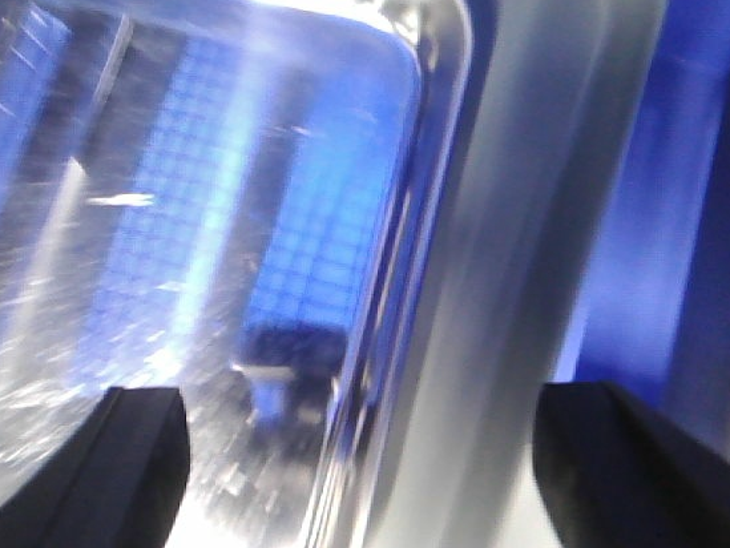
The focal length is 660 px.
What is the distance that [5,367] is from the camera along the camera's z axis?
0.614 feet

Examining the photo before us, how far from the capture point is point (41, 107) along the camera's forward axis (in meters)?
0.197

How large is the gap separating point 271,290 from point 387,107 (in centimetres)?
6.4

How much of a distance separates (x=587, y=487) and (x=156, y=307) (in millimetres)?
137

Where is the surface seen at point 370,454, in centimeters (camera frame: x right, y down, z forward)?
(0.1, 4.6, 16.9)

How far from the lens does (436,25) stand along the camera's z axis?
180 millimetres

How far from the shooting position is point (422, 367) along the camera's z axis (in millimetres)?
167

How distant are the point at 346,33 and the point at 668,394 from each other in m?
0.139

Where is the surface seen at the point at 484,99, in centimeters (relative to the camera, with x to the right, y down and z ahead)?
(3.1, -4.6, 17.2)

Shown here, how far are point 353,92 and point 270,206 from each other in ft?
0.139

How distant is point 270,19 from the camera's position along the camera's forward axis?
7.65 inches

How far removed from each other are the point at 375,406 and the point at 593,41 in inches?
4.28

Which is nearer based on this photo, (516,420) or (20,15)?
(516,420)

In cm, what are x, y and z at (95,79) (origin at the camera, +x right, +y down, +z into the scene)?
(-8.2, -5.9, 19.8)

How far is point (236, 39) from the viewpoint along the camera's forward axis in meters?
0.196

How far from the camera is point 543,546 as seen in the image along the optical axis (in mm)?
163

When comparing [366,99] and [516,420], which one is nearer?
[516,420]

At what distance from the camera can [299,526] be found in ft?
0.590

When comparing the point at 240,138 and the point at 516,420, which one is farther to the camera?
the point at 240,138

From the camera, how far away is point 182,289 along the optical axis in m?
0.191

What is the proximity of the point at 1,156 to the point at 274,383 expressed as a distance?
10.6 centimetres
